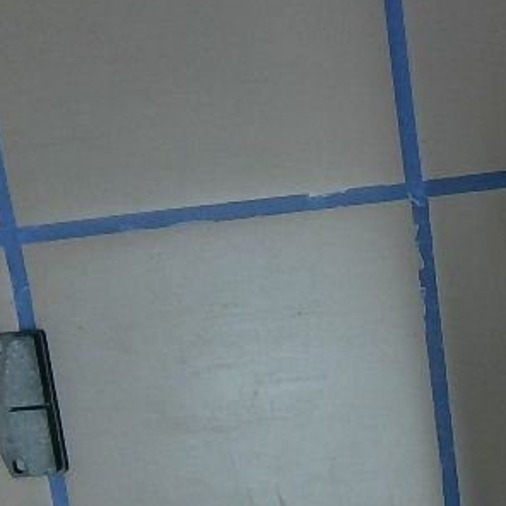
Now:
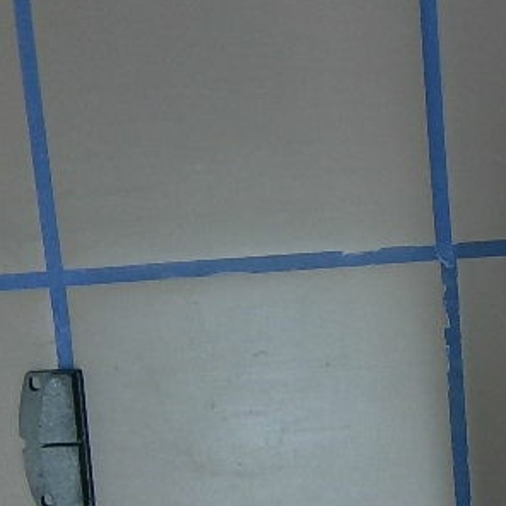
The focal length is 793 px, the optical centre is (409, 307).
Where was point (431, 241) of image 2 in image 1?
[400, 179]
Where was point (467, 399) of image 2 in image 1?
[446, 341]
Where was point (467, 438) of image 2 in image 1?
[447, 382]
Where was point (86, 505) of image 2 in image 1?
[59, 468]
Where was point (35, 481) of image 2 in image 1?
[5, 446]
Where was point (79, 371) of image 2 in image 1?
[41, 332]
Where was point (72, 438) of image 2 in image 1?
[39, 401]
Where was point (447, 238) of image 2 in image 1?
[416, 175]
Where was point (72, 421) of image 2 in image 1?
[38, 383]
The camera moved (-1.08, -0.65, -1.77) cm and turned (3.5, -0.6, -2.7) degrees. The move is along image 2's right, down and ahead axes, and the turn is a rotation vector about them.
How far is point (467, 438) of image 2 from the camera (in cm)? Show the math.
Same point in image 1: (447, 382)
Lens distortion: small
With the camera's turn undone = (447, 382) rotated by (-3.5, 0.6, 2.7) degrees = (451, 433)
Shift in x = 451 - 467 = -16 px
Pixels from centre = 451 - 409 = 42 px
Depth = (focal length * move right - pixels from centre * move ahead) / shift = (793 * (-1.08) - 42 * (-1.77)) / (-16) = (-856.44 - (-74.34)) / (-16) = -782.1 / (-16) = 48.9 cm
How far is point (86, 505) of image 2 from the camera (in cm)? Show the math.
Same point in image 1: (59, 468)
Lens distortion: small
With the camera's turn undone = (59, 468) rotated by (-3.5, 0.6, 2.7) degrees = (56, 501)
Shift in x = 56 - 86 = -30 px
Pixels from centre = 56 - 409 = -353 px
Depth = (focal length * move right - pixels from centre * move ahead) / shift = (793 * (-1.08) - (-353) * (-1.77)) / (-30) = (-856.44 - 624.81) / (-30) = -1481.25 / (-30) = 49.4 cm
